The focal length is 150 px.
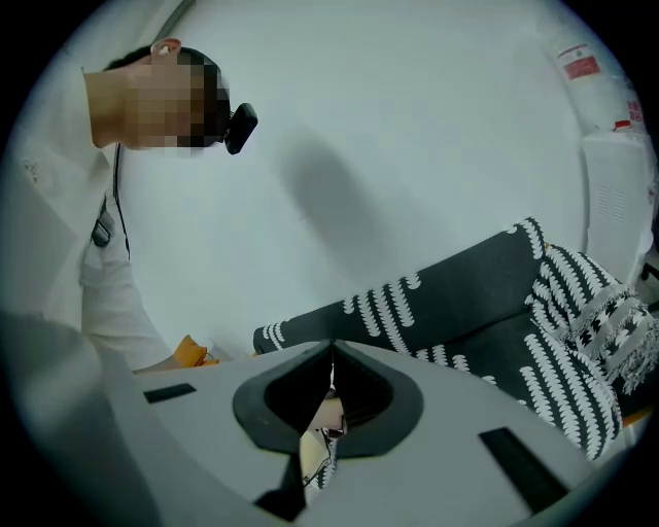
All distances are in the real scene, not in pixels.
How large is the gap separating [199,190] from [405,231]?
2.912 feet

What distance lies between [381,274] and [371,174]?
33.7 centimetres

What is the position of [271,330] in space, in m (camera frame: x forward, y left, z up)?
(0.852, 0.354, -0.401)

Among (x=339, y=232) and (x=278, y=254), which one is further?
(x=278, y=254)

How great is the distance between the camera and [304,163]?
1.430 ft

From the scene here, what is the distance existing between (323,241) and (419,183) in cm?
35.8

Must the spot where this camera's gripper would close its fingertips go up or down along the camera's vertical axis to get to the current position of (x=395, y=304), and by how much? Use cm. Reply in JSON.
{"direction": "down", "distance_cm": 8.9}

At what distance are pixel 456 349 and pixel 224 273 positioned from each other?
1109 millimetres

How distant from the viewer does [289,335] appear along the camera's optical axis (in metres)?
0.784

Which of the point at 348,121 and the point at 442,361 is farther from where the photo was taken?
the point at 442,361

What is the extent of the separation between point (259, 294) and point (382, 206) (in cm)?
69.0

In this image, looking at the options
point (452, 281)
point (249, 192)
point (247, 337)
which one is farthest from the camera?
point (247, 337)

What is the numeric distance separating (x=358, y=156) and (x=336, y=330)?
2.154 feet

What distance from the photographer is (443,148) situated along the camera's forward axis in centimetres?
32.4

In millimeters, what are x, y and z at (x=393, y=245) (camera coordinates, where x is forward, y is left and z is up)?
(493, -209, 61)

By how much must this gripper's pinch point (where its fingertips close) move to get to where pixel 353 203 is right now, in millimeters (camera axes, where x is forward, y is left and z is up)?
(356, -78, 242)

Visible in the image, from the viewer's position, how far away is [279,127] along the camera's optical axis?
392 millimetres

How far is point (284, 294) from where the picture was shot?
27.76 inches

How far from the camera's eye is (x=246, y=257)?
659 mm

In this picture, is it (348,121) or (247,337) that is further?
(247,337)

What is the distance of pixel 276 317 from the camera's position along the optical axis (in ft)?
2.638

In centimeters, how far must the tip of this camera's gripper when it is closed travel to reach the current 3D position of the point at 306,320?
66.8

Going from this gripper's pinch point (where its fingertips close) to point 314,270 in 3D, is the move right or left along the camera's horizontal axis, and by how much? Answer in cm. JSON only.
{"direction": "left", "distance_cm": 5.6}

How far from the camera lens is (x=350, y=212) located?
0.477m

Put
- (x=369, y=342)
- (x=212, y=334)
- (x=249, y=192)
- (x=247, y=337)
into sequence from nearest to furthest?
(x=249, y=192) < (x=369, y=342) < (x=247, y=337) < (x=212, y=334)

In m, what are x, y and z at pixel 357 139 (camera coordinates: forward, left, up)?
(0.374, -0.078, 0.358)

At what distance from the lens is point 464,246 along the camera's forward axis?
0.422m
